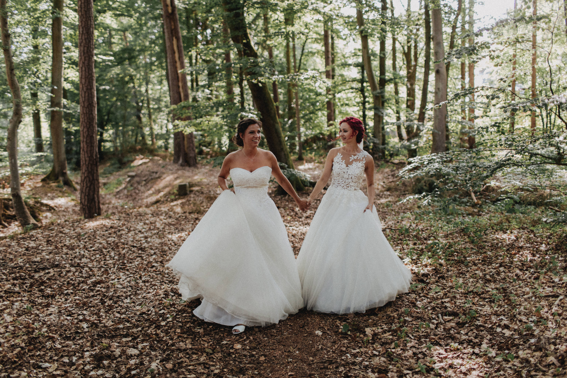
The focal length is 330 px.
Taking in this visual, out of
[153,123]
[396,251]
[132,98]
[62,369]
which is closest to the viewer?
[62,369]

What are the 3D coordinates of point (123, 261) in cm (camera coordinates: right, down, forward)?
(-294, 133, 602)

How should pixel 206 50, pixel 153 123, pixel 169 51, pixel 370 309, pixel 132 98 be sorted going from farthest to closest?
pixel 153 123 → pixel 132 98 → pixel 169 51 → pixel 206 50 → pixel 370 309

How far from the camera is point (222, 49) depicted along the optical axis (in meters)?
8.70

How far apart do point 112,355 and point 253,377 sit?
151 centimetres

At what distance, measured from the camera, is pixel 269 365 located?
3.29 m

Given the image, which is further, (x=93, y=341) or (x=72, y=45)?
(x=72, y=45)

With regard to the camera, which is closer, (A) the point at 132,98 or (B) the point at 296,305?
(B) the point at 296,305

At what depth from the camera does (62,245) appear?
6500 millimetres

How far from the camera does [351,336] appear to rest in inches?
143

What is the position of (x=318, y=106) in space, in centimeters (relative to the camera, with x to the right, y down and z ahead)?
(198, -465, 1845)

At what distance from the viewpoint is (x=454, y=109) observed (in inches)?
410

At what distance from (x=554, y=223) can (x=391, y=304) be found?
285 centimetres

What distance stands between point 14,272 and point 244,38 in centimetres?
733

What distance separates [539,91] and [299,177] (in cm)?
591

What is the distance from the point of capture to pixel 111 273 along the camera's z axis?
5.47 meters

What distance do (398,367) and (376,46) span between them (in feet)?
70.3

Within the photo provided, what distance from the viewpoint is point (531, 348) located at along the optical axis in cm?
300

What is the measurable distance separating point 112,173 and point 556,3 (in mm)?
20841

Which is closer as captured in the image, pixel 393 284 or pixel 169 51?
pixel 393 284

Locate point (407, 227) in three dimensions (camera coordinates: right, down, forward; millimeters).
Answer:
(2703, 849, 7117)

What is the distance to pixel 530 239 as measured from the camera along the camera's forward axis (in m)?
5.54

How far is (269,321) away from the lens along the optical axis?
3.82m
